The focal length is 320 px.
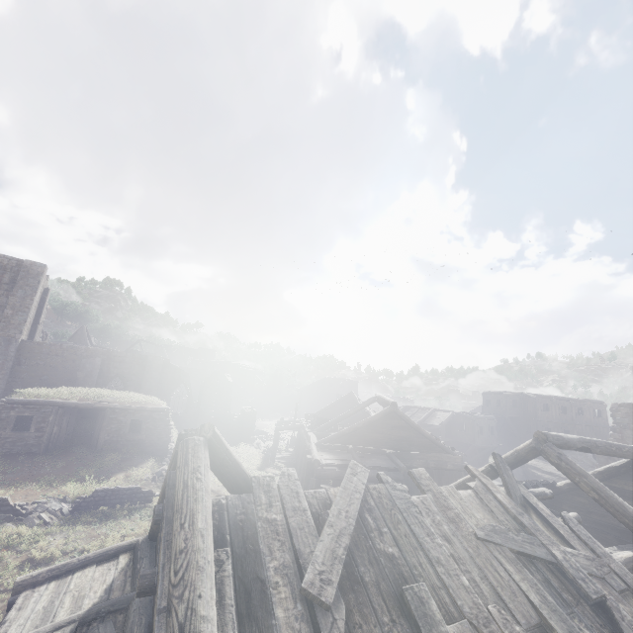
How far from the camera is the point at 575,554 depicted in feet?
17.8

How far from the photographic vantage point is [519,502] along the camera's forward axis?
20.7ft

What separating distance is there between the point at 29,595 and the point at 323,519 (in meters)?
6.84

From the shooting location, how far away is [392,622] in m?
3.68

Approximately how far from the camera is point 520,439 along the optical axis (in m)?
39.1

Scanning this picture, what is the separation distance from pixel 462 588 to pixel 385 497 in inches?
58.4

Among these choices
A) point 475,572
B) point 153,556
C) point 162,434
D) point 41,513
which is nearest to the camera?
point 475,572

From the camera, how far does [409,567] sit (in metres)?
4.37

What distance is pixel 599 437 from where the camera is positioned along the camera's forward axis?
37.8m

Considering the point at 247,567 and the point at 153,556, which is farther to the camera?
the point at 153,556

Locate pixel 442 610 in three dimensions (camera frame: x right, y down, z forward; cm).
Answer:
(158, 370, 398)

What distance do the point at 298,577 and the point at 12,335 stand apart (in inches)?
1160

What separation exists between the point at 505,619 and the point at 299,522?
288 cm

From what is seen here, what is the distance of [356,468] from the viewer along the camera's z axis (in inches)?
227

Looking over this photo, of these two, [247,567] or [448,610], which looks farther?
[448,610]

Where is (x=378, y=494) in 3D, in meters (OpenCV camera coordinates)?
(1.05, 3.02, 5.39)

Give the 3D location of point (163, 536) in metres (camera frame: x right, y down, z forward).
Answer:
(-1.79, 2.58, 3.71)

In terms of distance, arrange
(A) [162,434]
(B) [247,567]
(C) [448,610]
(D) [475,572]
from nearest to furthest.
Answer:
(B) [247,567], (C) [448,610], (D) [475,572], (A) [162,434]

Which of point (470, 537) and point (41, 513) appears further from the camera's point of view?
point (41, 513)

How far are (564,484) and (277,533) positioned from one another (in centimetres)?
1295

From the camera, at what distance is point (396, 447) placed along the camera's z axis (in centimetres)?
1866

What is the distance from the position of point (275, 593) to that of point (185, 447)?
2.21 metres

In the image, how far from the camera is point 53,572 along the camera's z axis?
6.99 m
